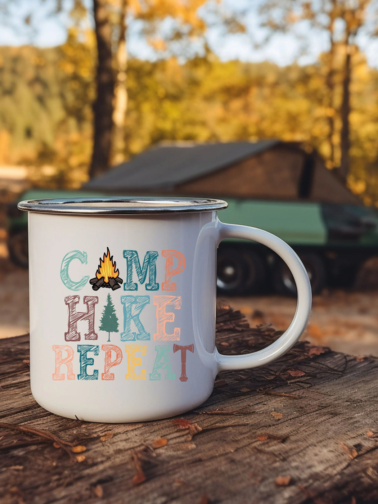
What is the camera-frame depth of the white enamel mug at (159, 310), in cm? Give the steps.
Edge pixels: (30, 308), (311, 308)
Real span parallel to the image plane ≈ 11.0 cm
Span in the image = 311 - 30 = 281 px
Focal length ≈ 590 px
Distance from the camera = focal length × real span / span in the image = 590 × 11.0 / 281 = 23.1 cm
